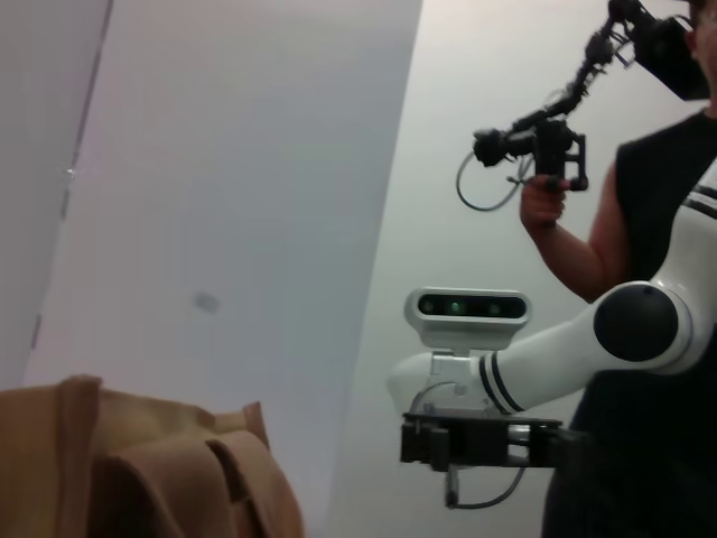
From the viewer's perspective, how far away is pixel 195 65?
0.855 meters

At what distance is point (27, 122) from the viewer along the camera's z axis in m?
0.740

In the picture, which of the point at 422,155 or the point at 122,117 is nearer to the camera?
the point at 122,117

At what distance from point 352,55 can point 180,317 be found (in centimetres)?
38.6

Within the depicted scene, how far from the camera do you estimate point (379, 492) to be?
3.327 feet

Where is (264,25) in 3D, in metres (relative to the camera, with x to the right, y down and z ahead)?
(-0.108, -0.309, 0.858)

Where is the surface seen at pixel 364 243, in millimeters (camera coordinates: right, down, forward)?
(16, -35, 828)

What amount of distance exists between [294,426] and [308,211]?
0.851 feet

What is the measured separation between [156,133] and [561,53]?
0.707 metres

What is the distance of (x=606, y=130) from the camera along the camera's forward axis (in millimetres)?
1131

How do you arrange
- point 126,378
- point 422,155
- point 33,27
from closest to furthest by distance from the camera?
point 33,27, point 126,378, point 422,155

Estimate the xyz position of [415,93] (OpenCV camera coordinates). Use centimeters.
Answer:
(10.9, -30.5, 116.7)

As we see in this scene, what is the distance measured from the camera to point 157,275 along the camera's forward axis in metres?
0.830

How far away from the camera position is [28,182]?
2.487 feet

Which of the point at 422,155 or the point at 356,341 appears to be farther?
the point at 422,155

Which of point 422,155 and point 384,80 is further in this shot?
point 422,155

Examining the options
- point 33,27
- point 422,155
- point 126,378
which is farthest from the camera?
point 422,155

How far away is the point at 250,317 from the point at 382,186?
0.744 feet

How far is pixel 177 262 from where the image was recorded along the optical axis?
0.831 meters

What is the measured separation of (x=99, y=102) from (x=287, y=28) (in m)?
0.250

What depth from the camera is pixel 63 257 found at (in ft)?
2.729

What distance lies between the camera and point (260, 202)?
83.6cm

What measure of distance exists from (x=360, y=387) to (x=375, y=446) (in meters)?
0.094
